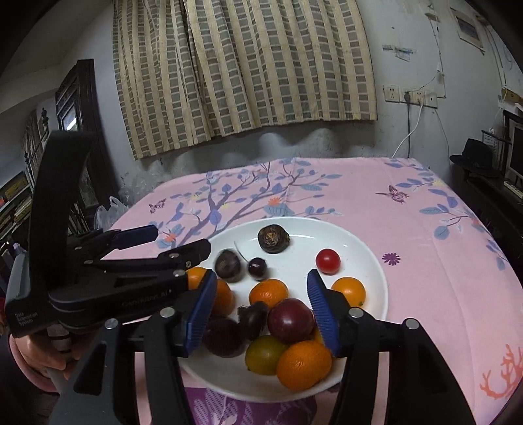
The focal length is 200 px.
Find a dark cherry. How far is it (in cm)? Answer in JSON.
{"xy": [257, 268], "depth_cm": 24.2}
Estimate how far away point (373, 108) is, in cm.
66.1
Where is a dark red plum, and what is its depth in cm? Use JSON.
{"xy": [291, 319], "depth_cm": 13.8}
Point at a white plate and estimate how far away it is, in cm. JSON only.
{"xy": [369, 258], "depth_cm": 21.1}
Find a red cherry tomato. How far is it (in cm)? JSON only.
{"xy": [328, 261], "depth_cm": 22.9}
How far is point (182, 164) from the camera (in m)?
1.14
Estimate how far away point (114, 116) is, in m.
1.03
